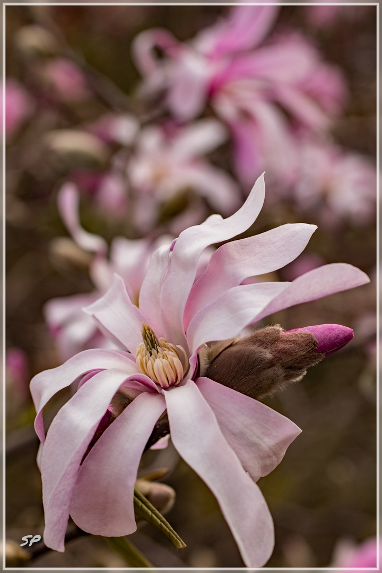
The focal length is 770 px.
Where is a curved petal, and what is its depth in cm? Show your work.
Location: (220, 472)
Edge pixels: (173, 388), (268, 558)
Span in the image = √((268 − 173)² + (558 − 388)²) = 195 px
Physical span ≈ 4.0 cm
Depth = focal length × physical span / span in the image = 770 × 4.0 / 195 = 15.8 cm
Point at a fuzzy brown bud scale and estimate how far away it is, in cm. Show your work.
Location: (261, 361)
Edge pixels: (200, 370), (322, 353)
Span in the image = √((322 − 200)² + (370 − 353)²) = 123 px
Physical span ≈ 2.8 cm
Depth = focal length × physical span / span in the image = 770 × 2.8 / 123 = 17.5 cm
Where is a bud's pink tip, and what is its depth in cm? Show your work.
Location: (328, 336)
Edge pixels: (287, 330), (351, 339)
Span in the image = √((351 − 287)² + (339 − 330)²) = 65 px
Physical span ≈ 1.5 cm
Depth = focal length × physical span / span in the image = 770 × 1.5 / 65 = 17.8 cm
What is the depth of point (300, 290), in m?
0.164
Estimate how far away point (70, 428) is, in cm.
16.6
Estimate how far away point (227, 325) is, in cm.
16.8
